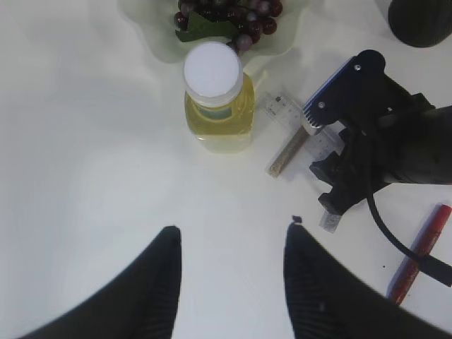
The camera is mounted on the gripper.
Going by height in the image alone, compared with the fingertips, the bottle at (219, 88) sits higher.
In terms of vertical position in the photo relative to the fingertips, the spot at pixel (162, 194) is further up.
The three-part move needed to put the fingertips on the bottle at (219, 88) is 0.8 cm to the left, 3.4 cm up and 12.6 cm forward.
